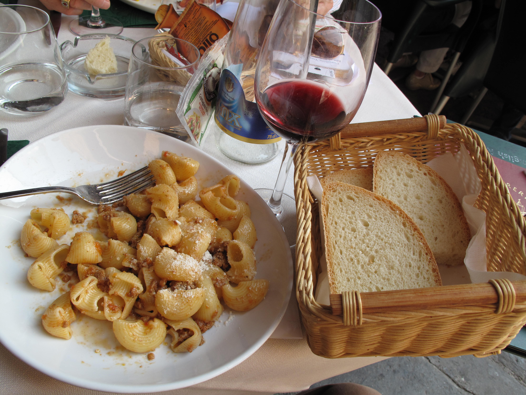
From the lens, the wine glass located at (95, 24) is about 621 millimetres away.
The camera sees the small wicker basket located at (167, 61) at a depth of 498 millimetres.
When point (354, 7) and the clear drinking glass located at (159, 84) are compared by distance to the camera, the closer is point (354, 7).
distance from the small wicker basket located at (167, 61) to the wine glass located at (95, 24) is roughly 188 millimetres
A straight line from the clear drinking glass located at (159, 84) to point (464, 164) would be 323 millimetres long.
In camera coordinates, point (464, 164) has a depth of 490 millimetres.
